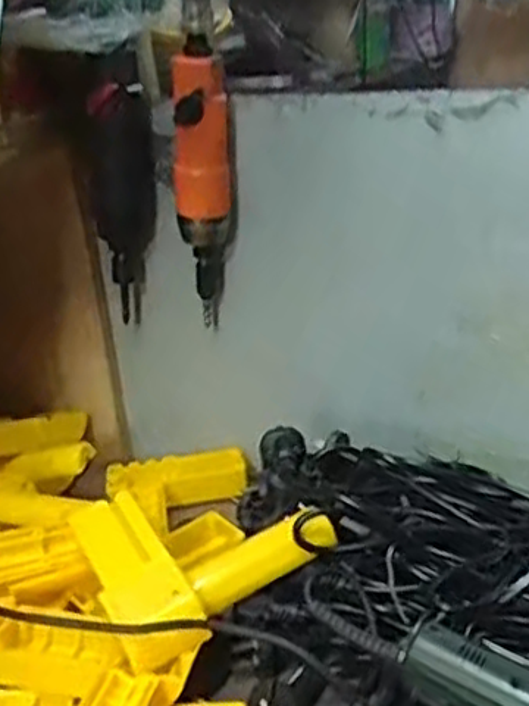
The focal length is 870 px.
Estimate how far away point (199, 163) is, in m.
0.633
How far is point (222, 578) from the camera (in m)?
0.521
